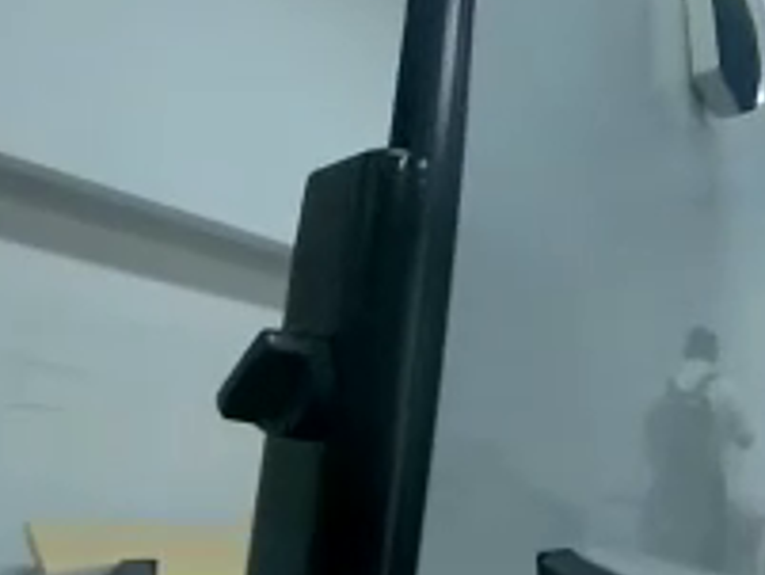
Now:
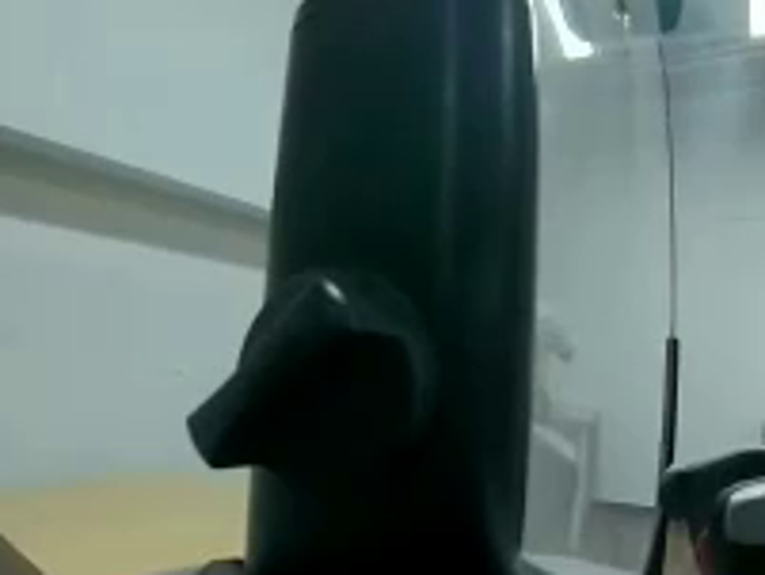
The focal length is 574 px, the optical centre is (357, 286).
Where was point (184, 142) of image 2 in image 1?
[267, 197]
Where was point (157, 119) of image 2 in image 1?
[239, 174]
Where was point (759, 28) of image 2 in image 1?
out of view
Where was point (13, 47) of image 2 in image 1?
[95, 105]
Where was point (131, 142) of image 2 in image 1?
[210, 196]
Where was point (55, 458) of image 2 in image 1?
[114, 499]
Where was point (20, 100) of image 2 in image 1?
[100, 154]
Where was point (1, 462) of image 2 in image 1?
[59, 495]
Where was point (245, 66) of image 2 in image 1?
[336, 123]
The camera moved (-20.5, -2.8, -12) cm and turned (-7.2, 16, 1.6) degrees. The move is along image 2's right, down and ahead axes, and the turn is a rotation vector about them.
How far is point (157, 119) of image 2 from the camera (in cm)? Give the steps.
Match in image 1: (239, 174)
Lens distortion: too large to triangulate
Estimated depth ≈ 145.8 cm
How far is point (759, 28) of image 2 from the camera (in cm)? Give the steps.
Match in image 1: out of view, so can't triangulate
Estimated depth ≈ 255.6 cm
